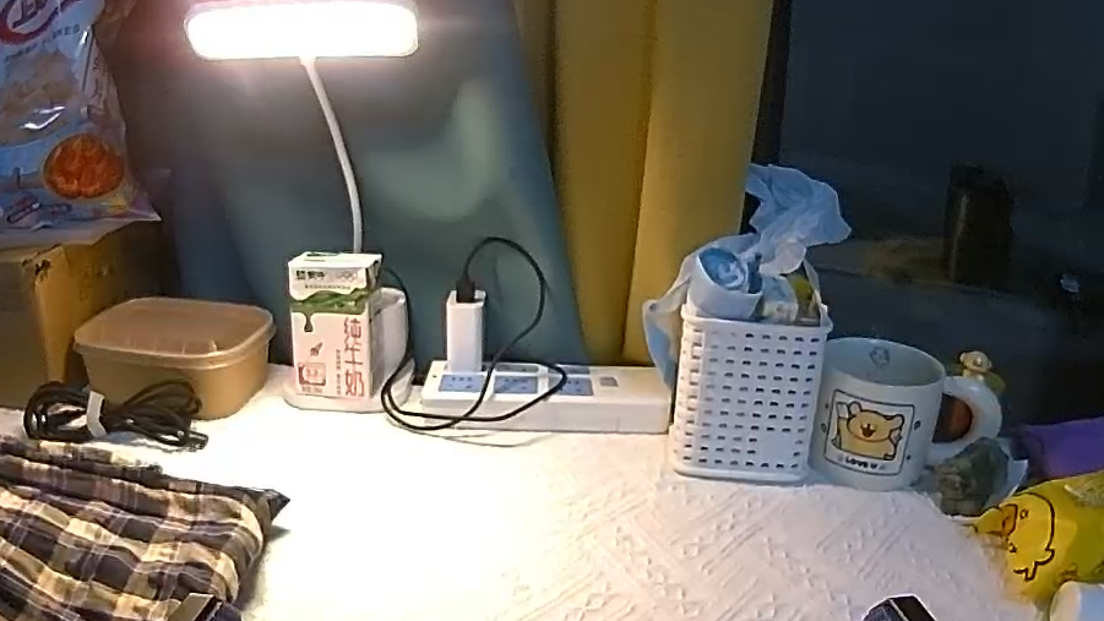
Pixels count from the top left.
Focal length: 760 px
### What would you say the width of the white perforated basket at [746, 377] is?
About 9.3 centimetres.

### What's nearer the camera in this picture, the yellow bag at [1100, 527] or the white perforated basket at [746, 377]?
The yellow bag.

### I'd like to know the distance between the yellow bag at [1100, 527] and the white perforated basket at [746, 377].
About 24.3 centimetres.

